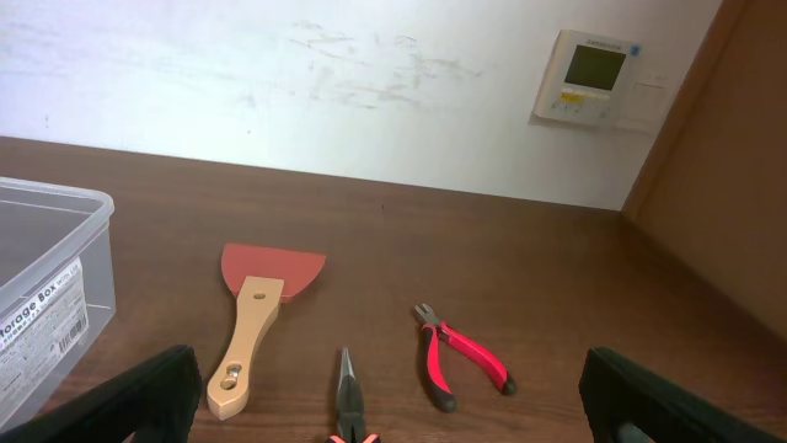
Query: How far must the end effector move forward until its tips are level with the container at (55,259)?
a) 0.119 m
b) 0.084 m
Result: a
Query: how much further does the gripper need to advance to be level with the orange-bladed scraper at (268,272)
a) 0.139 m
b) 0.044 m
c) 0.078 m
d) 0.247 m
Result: d
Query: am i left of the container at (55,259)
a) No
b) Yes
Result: a
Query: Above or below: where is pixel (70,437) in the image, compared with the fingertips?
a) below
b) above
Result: a
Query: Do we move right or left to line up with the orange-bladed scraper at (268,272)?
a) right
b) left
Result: b
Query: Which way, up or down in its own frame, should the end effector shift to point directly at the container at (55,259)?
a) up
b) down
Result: b
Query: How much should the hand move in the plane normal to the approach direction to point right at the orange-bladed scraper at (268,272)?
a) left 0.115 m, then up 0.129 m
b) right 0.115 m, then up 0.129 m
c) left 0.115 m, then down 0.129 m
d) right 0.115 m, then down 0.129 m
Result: c
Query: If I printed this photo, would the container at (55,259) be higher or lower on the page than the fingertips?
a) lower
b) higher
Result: b
